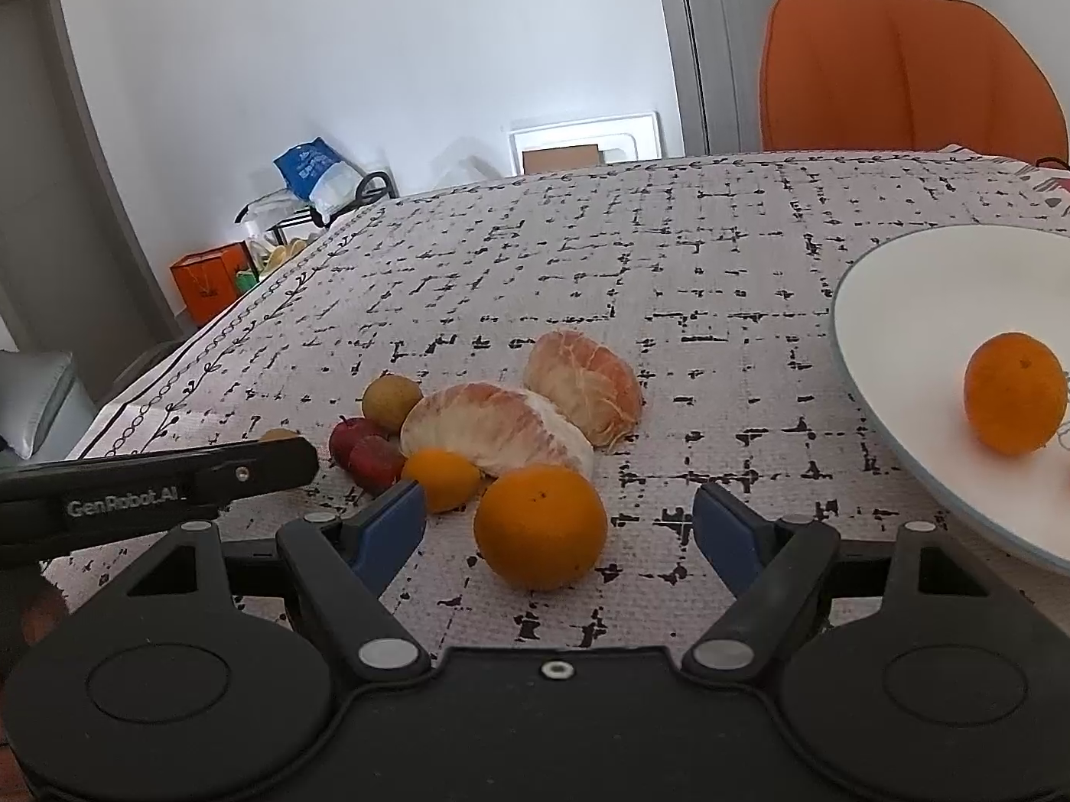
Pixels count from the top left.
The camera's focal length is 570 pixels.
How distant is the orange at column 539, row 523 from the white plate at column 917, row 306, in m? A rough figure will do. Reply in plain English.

Roughly 0.18 metres in a straight line.

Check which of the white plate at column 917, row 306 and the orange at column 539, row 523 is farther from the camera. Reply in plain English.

I'd go with the white plate.

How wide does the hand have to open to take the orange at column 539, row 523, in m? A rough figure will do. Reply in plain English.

That'd be about 0.04 metres.

